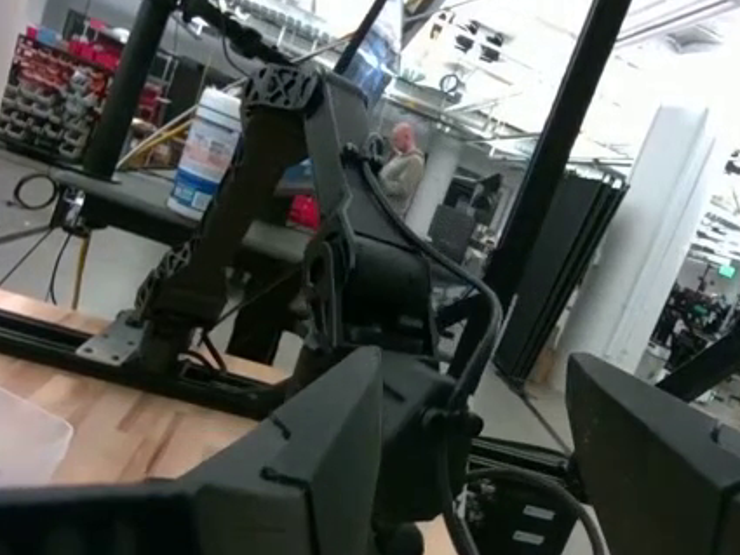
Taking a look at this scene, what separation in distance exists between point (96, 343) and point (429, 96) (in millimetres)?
4792

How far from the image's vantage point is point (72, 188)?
0.998m

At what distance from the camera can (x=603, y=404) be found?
84 millimetres

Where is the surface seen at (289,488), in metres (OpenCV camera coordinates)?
(-0.008, 0.022, 0.060)

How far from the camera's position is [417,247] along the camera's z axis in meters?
0.364

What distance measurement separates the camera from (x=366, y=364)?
3.79 inches

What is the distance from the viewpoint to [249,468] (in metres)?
0.064

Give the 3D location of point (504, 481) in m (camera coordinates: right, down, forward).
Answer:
(0.179, 0.270, 0.730)

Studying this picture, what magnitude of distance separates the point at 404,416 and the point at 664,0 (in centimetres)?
406.8

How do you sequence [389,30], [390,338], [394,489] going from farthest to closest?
1. [389,30]
2. [390,338]
3. [394,489]

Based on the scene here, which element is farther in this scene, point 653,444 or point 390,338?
point 390,338

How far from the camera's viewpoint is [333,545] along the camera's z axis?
0.072 m

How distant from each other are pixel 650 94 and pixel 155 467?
14.400 feet

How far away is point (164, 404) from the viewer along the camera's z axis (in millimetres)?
657

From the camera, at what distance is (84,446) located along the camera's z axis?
54.0 centimetres

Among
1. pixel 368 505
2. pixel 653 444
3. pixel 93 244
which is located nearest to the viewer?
pixel 653 444

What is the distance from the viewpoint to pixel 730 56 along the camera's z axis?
3.601m

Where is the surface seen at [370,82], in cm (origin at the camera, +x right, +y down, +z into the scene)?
(0.3, -35.4, 102.9)

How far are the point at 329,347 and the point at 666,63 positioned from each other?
4520 millimetres

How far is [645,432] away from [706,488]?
0.043 ft

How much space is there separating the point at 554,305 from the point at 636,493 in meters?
3.563

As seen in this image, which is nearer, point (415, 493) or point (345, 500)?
point (345, 500)
